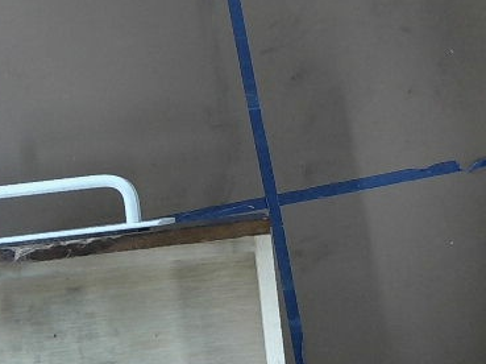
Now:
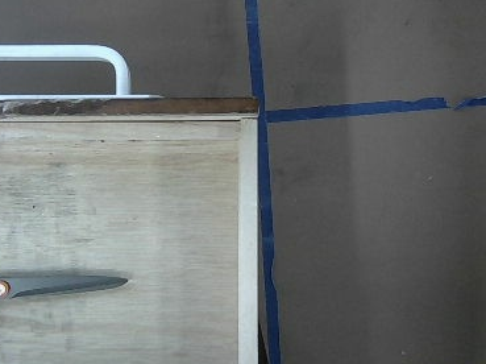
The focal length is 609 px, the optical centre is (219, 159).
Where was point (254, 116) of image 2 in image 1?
[267, 235]
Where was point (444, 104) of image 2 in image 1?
[457, 168]
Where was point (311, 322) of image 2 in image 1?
out of view
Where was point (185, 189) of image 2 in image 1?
[205, 300]
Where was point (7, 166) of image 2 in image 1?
[25, 296]
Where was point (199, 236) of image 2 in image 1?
[224, 347]
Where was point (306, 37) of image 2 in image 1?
[309, 117]
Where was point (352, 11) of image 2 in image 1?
[352, 86]
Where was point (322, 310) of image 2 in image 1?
out of view
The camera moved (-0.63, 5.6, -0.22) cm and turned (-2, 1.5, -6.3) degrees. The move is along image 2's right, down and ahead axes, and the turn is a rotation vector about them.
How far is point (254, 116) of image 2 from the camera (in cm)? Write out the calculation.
In image 1: (267, 235)
Lens distortion: small
With the camera's turn undone = (267, 235) rotated by (2, -1.5, 6.3) degrees = (243, 217)
Parallax in y = 217 - 116 = 101 px
Pixels from centre = 217 - 159 = 58 px
Depth = (focal length * move down - pixels from centre * move ahead) / parallax = (609 * 5.6 - 58 * (-0.22)) / 101 = (3410.4 - (-12.76)) / 101 = 3423.16 / 101 = 33.9 cm
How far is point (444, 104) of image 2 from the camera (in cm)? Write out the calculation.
In image 1: (457, 168)
Lens distortion: small
With the camera's turn undone = (457, 168) rotated by (2, -1.5, 6.3) degrees = (437, 172)
Parallax in y = 172 - 104 = 68 px
Pixels from centre = 172 - 159 = 13 px
Depth = (focal length * move down - pixels from centre * move ahead) / parallax = (609 * 5.6 - 13 * (-0.22)) / 68 = (3410.4 - (-2.86)) / 68 = 3413.26 / 68 = 50.2 cm
